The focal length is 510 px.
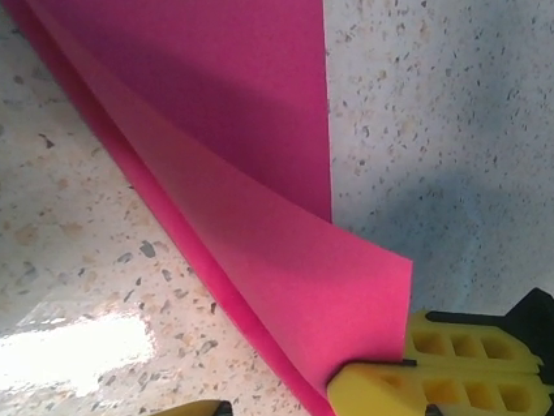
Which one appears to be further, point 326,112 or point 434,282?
point 434,282

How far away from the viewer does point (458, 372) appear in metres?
0.15

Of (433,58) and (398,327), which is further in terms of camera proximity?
(433,58)

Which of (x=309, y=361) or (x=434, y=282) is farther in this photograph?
(x=434, y=282)

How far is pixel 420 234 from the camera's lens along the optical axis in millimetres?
216

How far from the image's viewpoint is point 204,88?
12.5 cm

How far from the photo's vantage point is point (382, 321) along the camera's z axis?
0.450ft

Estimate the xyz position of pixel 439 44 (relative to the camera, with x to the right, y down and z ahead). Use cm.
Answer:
(6.1, -6.1, 18.9)

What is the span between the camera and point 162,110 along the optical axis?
11.9 centimetres

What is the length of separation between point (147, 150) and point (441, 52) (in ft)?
0.42

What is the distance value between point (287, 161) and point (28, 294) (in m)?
0.07

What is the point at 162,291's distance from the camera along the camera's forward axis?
0.432 feet

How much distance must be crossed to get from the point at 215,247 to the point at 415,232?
0.12m

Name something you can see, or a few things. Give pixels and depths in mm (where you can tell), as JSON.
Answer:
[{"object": "paper", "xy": [230, 149]}, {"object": "table", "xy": [518, 97], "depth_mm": 248}]

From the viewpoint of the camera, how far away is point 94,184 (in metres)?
0.11

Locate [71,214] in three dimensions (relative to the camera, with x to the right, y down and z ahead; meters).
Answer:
(-0.043, 0.002, 0.111)

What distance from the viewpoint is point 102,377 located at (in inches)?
4.96

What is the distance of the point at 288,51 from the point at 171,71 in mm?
36
